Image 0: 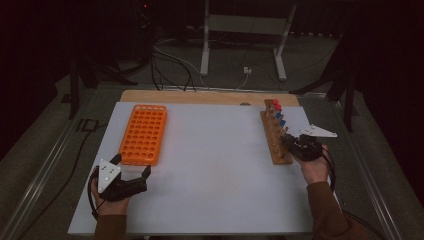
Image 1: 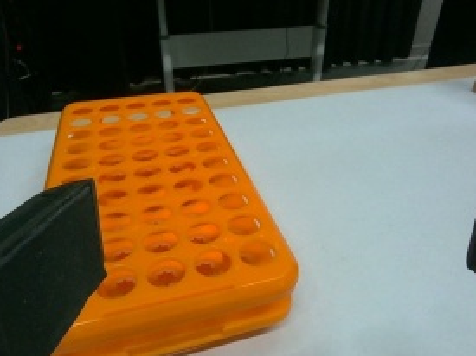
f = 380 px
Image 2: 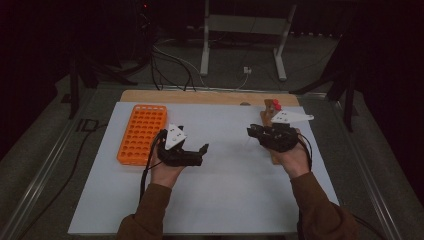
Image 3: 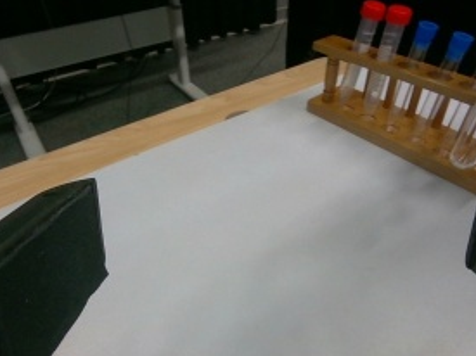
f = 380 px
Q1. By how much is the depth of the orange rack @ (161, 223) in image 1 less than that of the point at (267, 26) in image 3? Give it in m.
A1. 2.442

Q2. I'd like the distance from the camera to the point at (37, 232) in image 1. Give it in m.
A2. 0.067

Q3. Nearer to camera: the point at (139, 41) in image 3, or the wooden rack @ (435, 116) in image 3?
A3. wooden rack @ (435, 116) in image 3

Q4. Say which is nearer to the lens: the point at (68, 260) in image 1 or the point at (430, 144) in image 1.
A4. point at (68, 260) in image 1

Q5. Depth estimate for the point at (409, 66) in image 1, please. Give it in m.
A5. 2.540

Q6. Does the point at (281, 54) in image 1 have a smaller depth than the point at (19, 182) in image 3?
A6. no

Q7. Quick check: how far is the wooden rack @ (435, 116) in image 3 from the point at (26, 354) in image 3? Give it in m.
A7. 0.412

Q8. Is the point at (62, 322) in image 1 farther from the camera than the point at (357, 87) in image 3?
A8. no

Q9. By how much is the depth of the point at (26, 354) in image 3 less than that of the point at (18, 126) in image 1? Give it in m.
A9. 0.389

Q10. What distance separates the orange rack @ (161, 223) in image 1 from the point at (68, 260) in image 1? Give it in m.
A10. 0.131

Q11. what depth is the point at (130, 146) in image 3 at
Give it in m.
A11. 0.444

